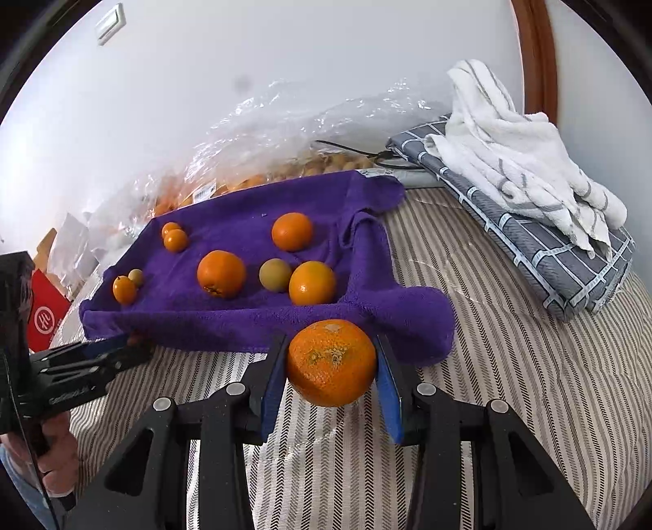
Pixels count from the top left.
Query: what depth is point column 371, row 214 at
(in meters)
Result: 0.221
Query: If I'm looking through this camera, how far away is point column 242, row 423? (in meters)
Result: 0.065
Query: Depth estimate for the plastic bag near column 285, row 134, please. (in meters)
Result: 0.333
